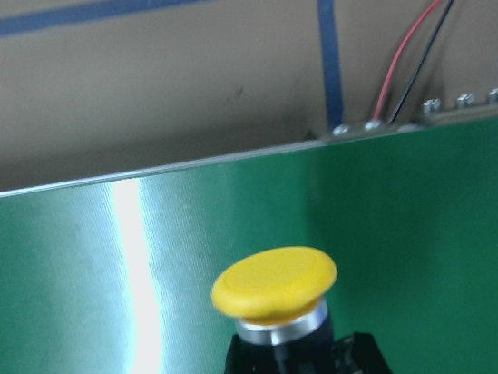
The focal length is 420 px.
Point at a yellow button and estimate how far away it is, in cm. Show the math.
Position in the image: (278, 284)
Edges: (215, 306), (335, 266)
Size in the image = √((335 − 215)² + (306 − 266)²) = 126 px
Actual size ≈ 4.5 cm
Distance = focal length × actual size ÷ size in the image = 420 × 4.5 ÷ 126 = 15.0 cm
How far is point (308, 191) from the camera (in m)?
0.195
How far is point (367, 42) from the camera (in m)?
0.244
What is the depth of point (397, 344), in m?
0.211
